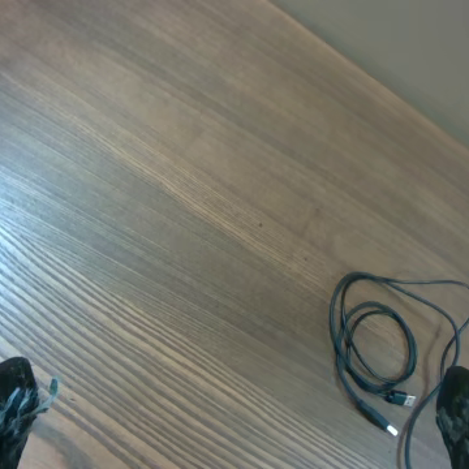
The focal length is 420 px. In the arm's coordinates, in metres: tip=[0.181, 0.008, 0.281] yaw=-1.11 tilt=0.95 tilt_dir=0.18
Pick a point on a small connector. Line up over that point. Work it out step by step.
Small connector: pixel (396, 397)
Spot straight below the gripper: (112, 418)
Offset right in the image ≈ 0.292 m
Offset up in the image ≈ 0.025 m
Image right, in the arm's axes = (cos(yaw), sin(yaw)) = (cos(-1.11), sin(-1.11)) = (0.445, -0.896)
Image up, in the arm's axes = (-sin(yaw), cos(yaw)) = (0.896, 0.445)
Move = offset right · image right + offset up · image up = 0.292 · (0.445, -0.896) + 0.025 · (0.896, 0.445) = (0.152, -0.251) m
Target = tip + move = (0.181, 0.008) + (0.152, -0.251) = (0.333, -0.243) m
Length of the move = √(0.152² + (-0.251)²) = 0.293 m
Lined up already (within 0.02 m)? 0.293 ≥ 0.02, so no
